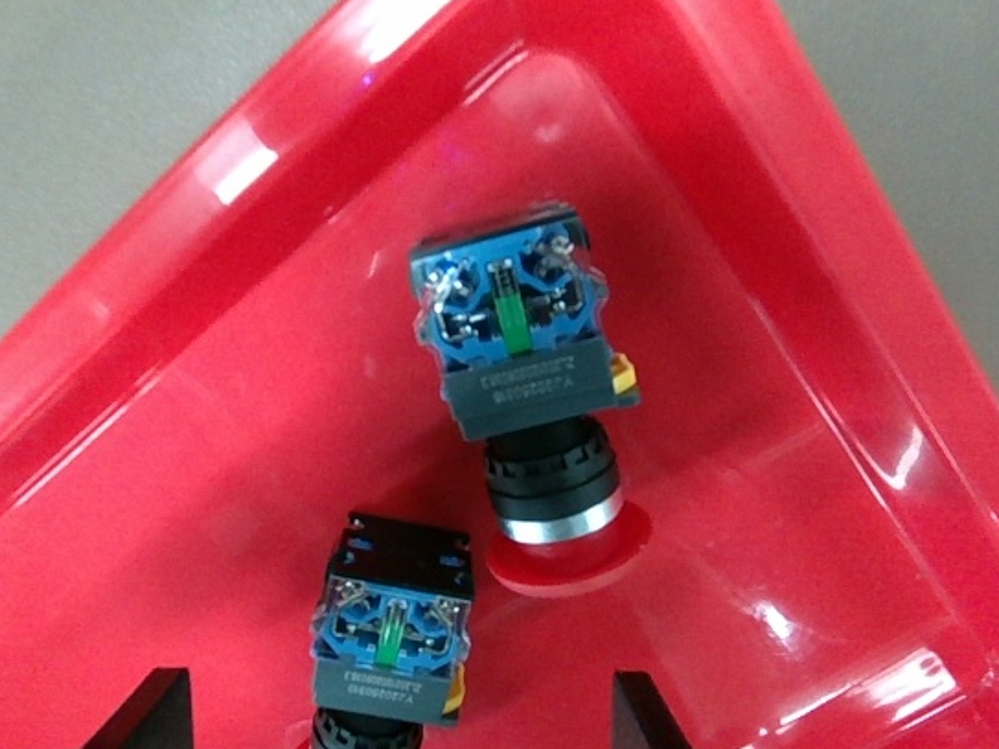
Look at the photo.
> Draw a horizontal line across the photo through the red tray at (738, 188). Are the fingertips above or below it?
below
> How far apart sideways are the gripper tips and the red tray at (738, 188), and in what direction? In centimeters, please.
right: 6.6 cm
